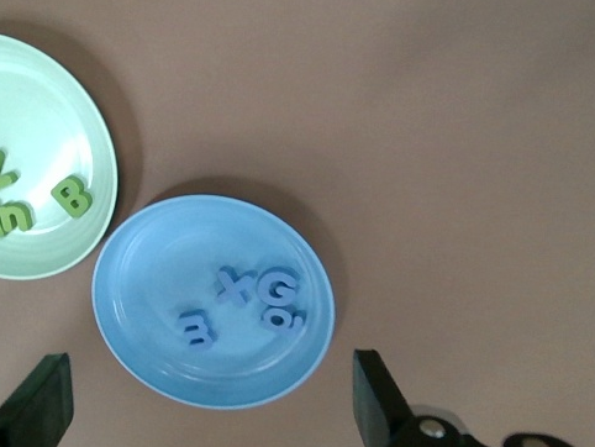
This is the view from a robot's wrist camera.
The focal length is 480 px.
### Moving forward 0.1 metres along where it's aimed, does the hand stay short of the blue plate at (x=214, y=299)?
yes

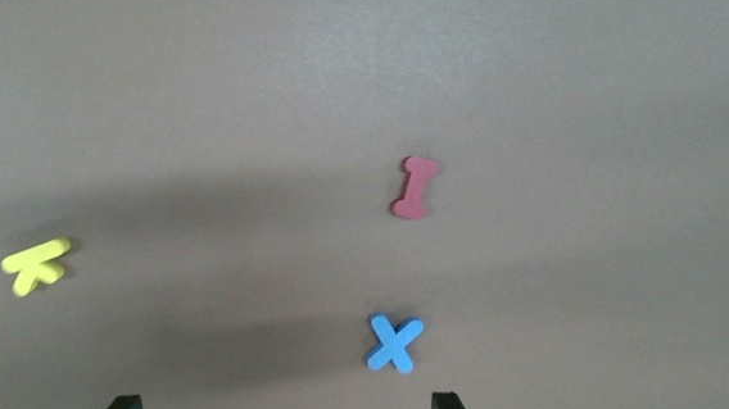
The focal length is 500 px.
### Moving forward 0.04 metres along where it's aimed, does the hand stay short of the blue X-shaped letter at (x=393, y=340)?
yes

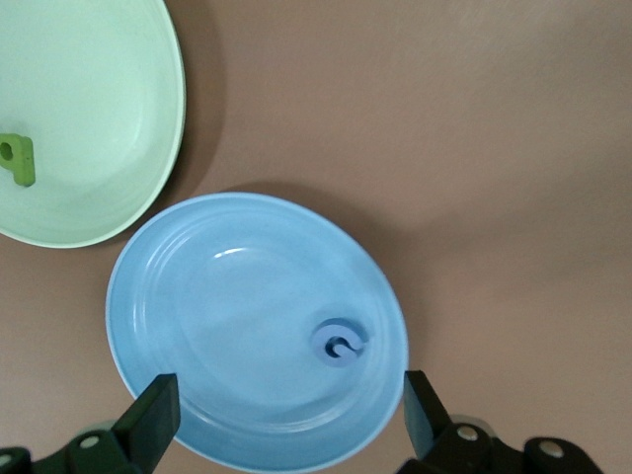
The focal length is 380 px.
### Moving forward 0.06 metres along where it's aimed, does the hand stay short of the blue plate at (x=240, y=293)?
yes

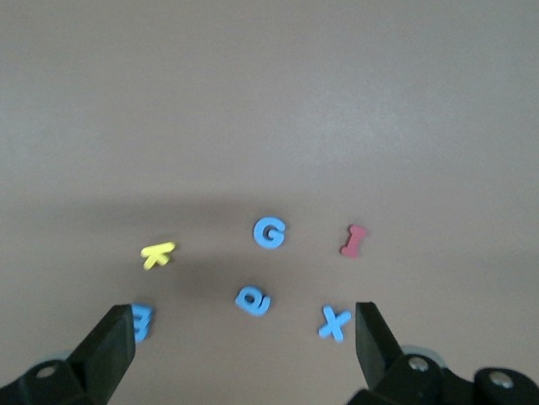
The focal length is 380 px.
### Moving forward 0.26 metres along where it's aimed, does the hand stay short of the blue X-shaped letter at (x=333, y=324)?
no

